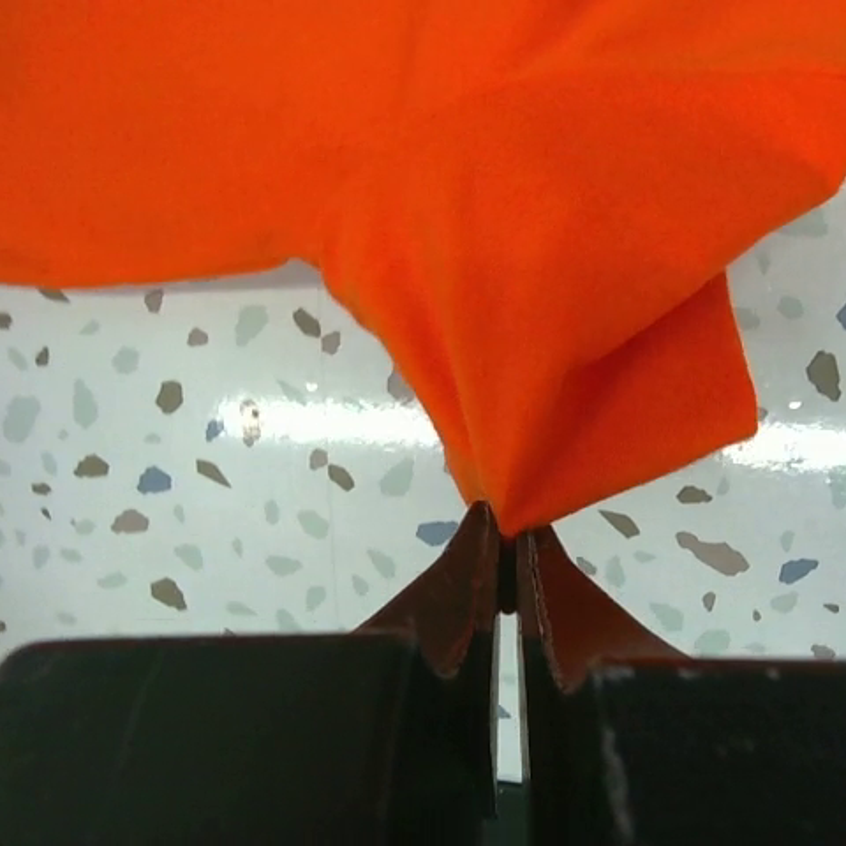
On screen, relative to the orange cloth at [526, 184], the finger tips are lower.
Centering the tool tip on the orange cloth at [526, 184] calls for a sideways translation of 0.5 cm right.
